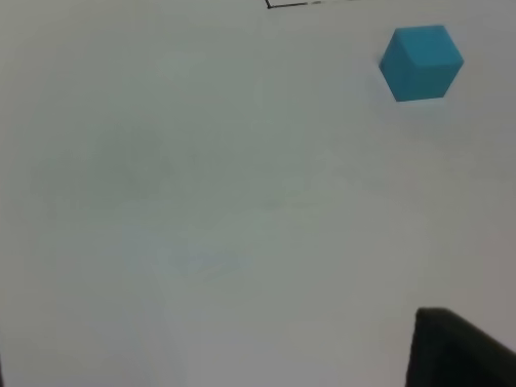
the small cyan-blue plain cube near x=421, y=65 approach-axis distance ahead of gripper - 13 inches
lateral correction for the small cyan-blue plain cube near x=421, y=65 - right
